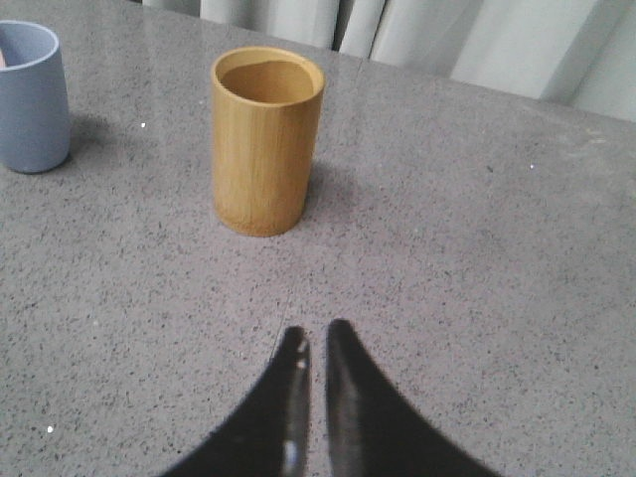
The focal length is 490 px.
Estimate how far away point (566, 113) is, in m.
0.632
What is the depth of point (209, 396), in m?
0.307
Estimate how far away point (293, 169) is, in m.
0.367
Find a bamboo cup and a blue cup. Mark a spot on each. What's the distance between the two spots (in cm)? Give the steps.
Bamboo cup: pixel (268, 88), depth: about 39.0 cm
Blue cup: pixel (34, 101), depth: about 36.7 cm
Offset across the image: about 17.3 cm
Depth offset = 39.0 - 36.7 = 2.3 cm
Distance = sqrt(offset across the image^2 + depth offset^2) = sqrt(17.3^2 + 2.3^2) = 17.5 cm
